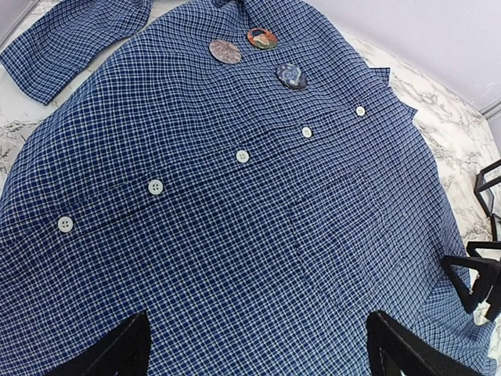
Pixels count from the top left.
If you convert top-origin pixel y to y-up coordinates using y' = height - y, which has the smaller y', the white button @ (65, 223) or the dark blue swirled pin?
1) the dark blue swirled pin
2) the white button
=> 2
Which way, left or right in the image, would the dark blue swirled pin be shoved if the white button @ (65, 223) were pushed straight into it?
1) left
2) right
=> 2
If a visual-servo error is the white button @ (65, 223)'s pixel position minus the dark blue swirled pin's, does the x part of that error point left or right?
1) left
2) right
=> 1
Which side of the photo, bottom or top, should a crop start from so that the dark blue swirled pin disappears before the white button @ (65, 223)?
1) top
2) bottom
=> 1
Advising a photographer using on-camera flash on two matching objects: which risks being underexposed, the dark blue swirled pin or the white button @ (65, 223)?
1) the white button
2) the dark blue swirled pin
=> 2
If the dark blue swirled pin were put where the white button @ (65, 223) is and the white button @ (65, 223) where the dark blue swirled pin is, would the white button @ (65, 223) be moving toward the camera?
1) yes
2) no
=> 2
